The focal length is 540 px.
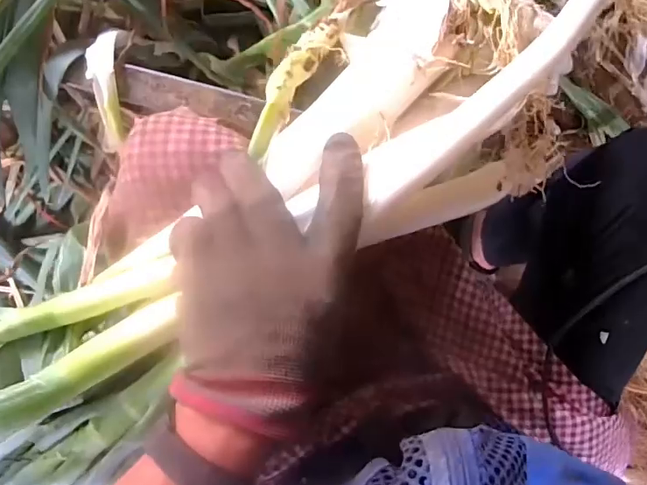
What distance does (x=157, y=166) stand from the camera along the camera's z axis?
33.8 centimetres

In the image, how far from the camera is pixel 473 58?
1.028 ft

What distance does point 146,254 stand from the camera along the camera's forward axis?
1.060ft

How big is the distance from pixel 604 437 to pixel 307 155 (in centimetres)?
36.0

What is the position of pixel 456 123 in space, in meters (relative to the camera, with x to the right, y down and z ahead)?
(0.075, -0.065, 0.287)

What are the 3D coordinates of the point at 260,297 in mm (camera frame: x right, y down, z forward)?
(-31, 28, 267)

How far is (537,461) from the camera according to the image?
0.267m

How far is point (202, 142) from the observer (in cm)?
34.2

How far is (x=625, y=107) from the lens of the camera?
0.824 m

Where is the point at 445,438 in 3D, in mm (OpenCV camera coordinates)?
(61, 98, 251)

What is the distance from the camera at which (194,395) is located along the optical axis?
0.883ft

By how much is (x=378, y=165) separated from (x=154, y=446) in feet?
0.644

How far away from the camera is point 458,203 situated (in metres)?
0.322

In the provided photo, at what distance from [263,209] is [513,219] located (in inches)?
17.09

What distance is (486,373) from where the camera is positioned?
429 millimetres
